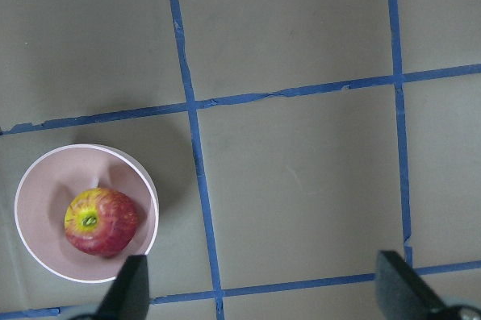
For alignment with the apple, is a left correction of the hand required?
yes
What forward distance along the gripper's axis separates the fingertips from the apple? Give it in centimetres. Leave out the unit.
22.5
